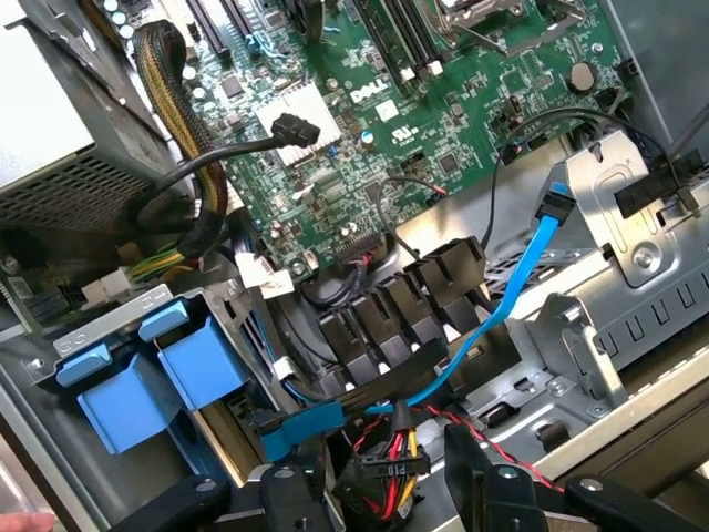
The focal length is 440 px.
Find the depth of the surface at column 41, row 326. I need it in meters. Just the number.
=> 0.169
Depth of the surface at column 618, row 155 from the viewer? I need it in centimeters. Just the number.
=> 24.5
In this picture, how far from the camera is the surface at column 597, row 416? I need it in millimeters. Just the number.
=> 190
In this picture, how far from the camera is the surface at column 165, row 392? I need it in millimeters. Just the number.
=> 171
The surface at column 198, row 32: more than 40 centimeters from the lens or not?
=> No
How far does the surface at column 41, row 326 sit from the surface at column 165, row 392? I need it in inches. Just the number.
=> 2.2
